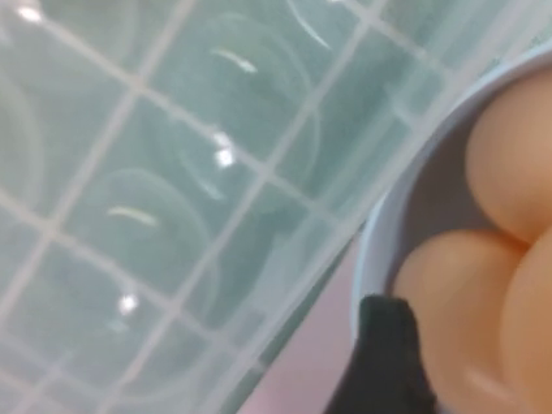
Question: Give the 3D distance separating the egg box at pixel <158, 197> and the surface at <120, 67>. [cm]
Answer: roughly 3.6 cm

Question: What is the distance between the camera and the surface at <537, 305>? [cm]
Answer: The camera is 14.8 cm from the surface at <537, 305>.

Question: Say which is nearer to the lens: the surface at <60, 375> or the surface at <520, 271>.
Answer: The surface at <520, 271> is nearer the lens.

